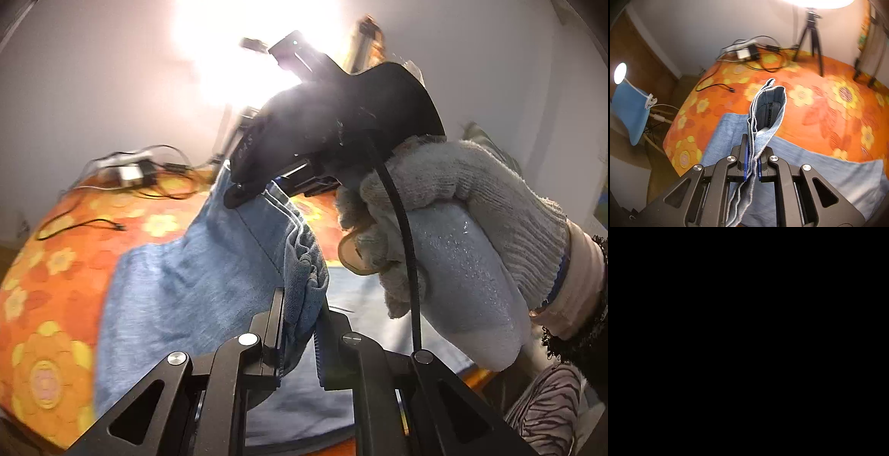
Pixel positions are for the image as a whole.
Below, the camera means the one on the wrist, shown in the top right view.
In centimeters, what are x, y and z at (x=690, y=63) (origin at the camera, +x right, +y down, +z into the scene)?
(-61.3, -48.9, 92.3)

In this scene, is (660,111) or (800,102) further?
(660,111)

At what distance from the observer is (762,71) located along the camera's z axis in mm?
370

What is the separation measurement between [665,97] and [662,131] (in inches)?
20.76

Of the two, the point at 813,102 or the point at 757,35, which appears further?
the point at 757,35

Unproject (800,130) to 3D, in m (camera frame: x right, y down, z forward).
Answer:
(0.123, 0.047, 0.237)

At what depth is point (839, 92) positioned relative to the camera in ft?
0.794

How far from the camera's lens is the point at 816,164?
17.2 centimetres

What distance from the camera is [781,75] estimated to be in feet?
1.093

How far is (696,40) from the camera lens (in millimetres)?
563

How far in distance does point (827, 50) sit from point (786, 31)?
0.604 feet

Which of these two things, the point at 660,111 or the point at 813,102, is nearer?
the point at 813,102

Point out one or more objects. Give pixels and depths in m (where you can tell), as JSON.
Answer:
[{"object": "white power strip", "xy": [750, 43], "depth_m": 0.393}, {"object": "pants", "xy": [767, 112]}, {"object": "blue chair", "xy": [629, 108]}, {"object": "bedspread", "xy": [828, 108], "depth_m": 0.236}, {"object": "black tripod", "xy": [812, 35], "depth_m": 0.215}]

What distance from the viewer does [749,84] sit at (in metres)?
0.356

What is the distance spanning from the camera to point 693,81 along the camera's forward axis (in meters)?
1.128

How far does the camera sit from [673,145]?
0.345m

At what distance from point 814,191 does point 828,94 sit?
0.299 m

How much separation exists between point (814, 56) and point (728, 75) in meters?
0.363
